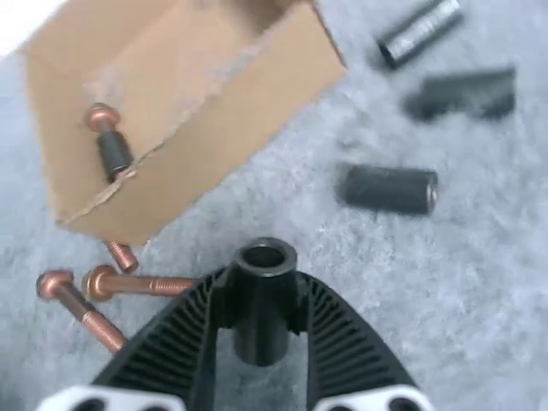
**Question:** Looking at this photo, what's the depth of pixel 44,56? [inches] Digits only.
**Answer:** 10.3

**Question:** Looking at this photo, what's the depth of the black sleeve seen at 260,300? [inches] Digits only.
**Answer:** 4.3

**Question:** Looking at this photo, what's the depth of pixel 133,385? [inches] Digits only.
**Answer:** 3.1

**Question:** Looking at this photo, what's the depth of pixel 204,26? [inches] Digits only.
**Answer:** 10.4

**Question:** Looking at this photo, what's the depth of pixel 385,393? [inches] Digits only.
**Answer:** 3.0

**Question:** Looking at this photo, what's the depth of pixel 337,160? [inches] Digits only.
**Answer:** 7.5

